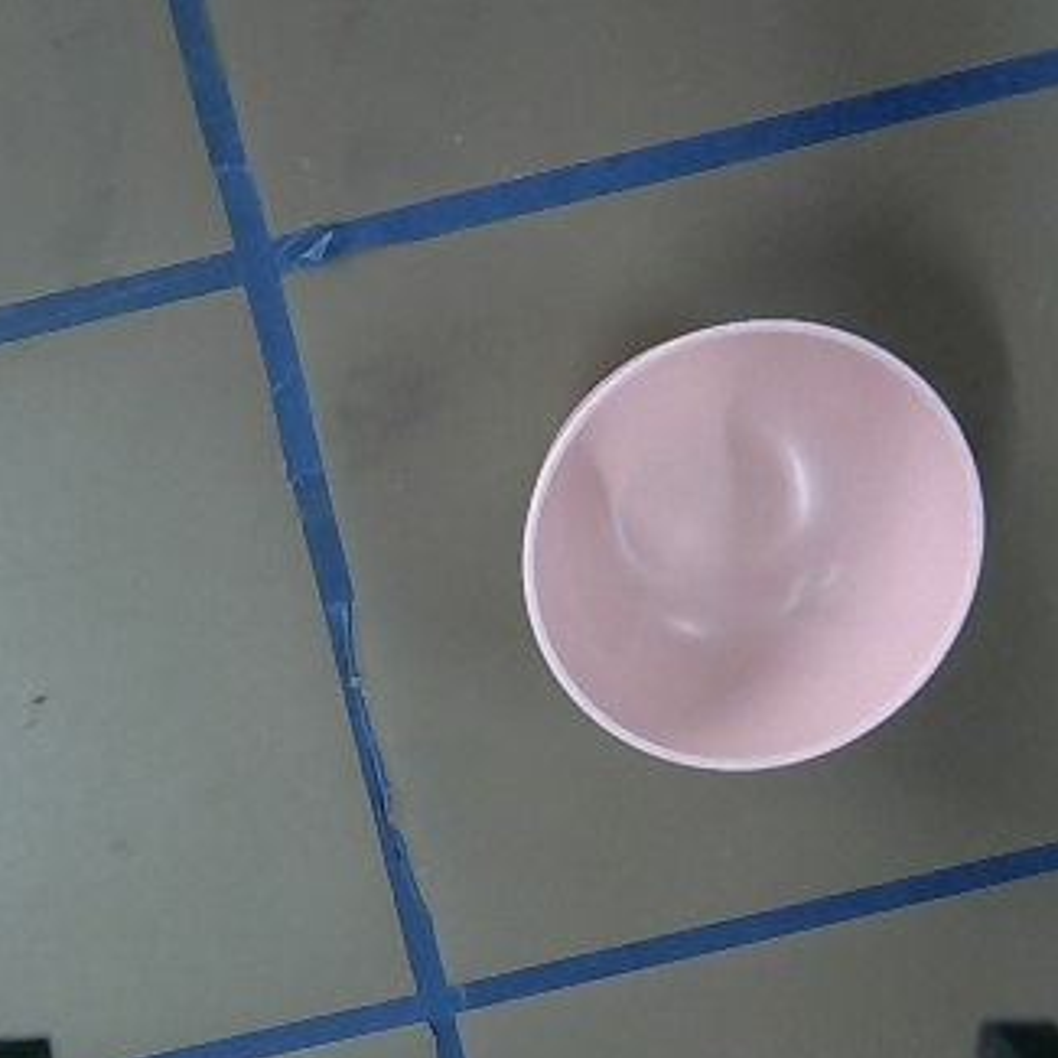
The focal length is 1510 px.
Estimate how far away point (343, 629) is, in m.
0.44
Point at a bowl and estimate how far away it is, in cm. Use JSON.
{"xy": [753, 548], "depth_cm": 43.8}
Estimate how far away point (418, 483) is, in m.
0.43
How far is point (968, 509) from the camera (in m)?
0.39
